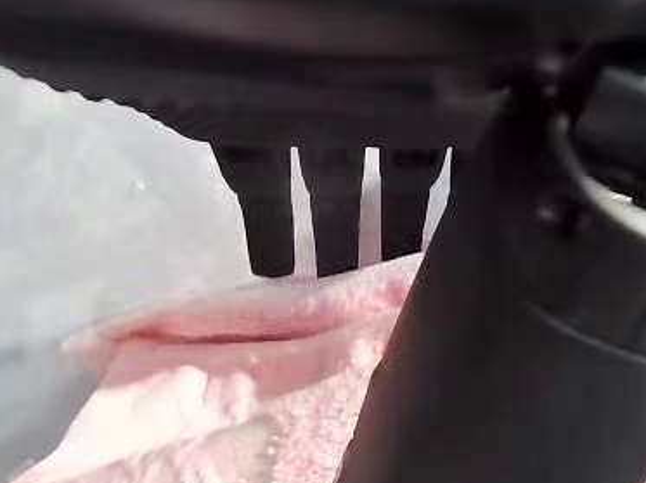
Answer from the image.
* **the surface at <584, 161> range from camera:** 2 inches
* **the surface at <44, 44> range from camera:** 2 inches
* **the surface at <449, 430> range from camera:** 2 inches
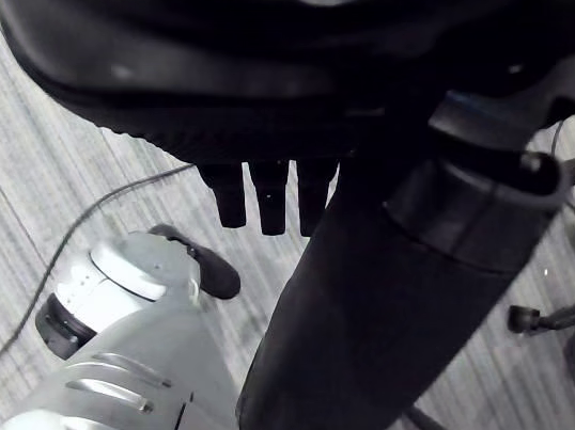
* **the surface at <127, 385> range from camera:** 6 inches
* **the surface at <172, 355> range from camera:** 8 inches
* **the surface at <445, 330> range from camera:** 2 inches
